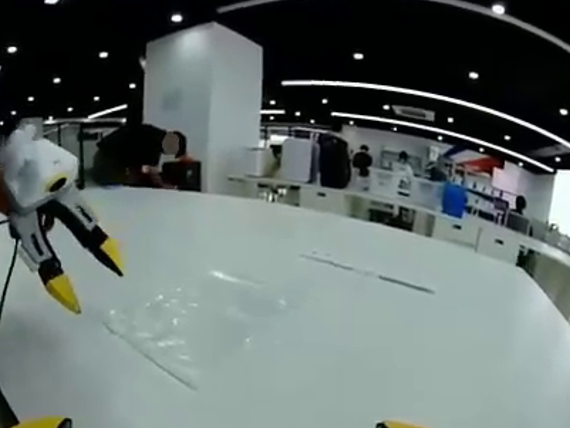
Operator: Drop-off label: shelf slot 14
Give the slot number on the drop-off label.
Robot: The drop-off label gives slot 14.
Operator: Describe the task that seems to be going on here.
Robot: Robot handling items on a table
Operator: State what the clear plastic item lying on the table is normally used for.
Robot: It is normally used for holding and protecting small items.
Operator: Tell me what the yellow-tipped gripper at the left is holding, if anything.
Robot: Nothing
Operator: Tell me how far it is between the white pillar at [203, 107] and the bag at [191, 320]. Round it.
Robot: roughly 263 centimeters
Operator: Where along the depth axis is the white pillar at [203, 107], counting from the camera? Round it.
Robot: Looks like 262 centimeters.
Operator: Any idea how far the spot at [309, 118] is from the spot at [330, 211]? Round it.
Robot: ~374 centimeters
